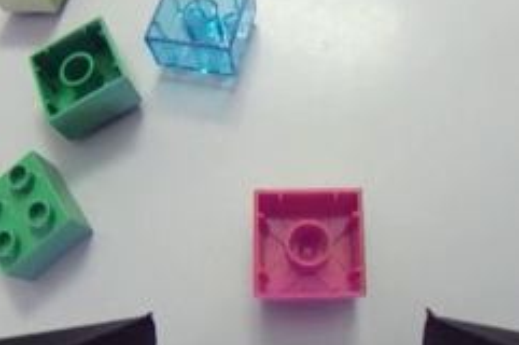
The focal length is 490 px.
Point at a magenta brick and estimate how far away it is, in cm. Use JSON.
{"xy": [311, 223], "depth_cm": 14.0}
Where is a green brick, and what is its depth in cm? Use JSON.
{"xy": [29, 214], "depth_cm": 14.4}
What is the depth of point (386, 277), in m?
0.16
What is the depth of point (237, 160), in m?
0.17
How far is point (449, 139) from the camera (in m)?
0.17
